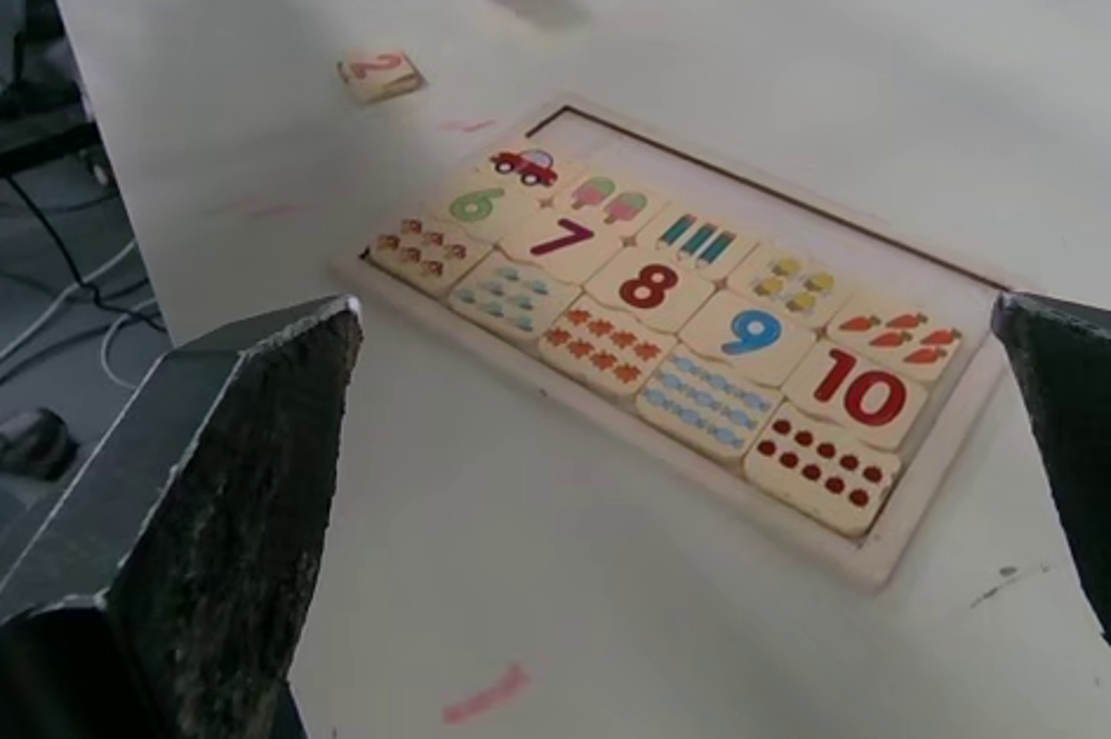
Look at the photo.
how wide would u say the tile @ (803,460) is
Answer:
3.5 centimetres
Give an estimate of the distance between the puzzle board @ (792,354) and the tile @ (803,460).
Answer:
3.7 centimetres
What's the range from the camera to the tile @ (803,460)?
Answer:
24.3 centimetres
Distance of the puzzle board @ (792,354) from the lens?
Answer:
27.0 centimetres
